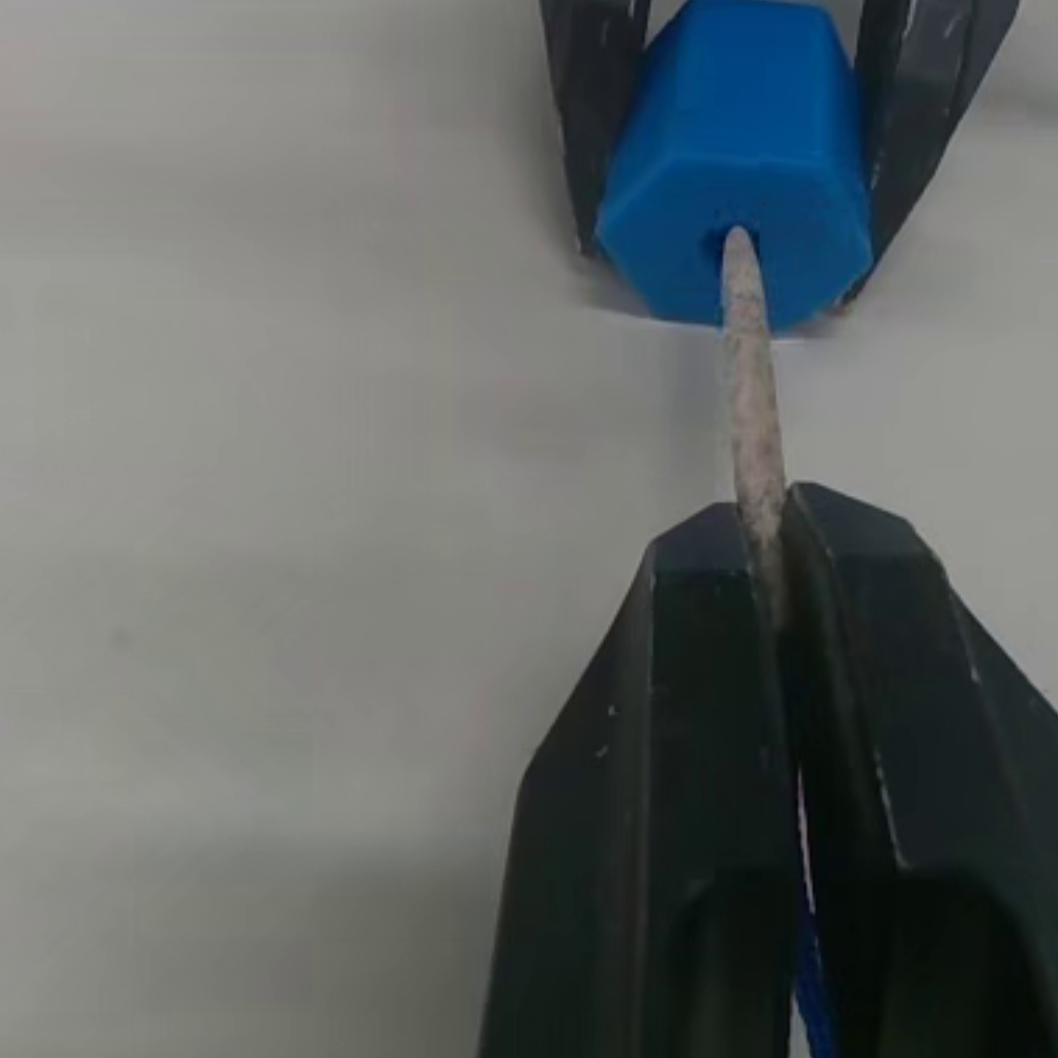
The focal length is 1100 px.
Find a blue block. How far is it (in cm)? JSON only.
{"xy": [741, 132], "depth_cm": 12.4}
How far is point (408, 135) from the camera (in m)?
0.15
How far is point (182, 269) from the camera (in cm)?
13.5
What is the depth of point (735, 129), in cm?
12.4
